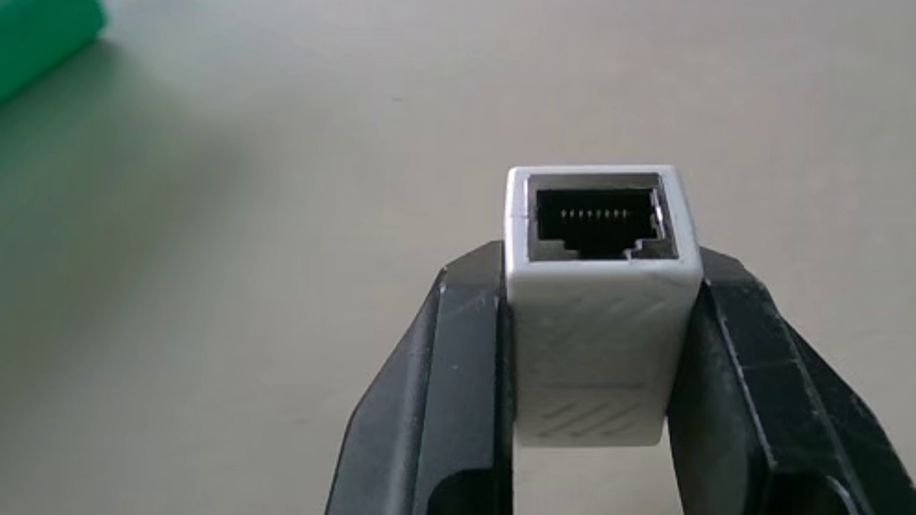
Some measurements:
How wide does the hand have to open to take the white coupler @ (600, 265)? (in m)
0.019 meters.
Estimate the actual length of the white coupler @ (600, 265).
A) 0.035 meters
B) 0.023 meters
A
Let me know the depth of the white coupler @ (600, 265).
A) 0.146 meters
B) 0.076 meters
B
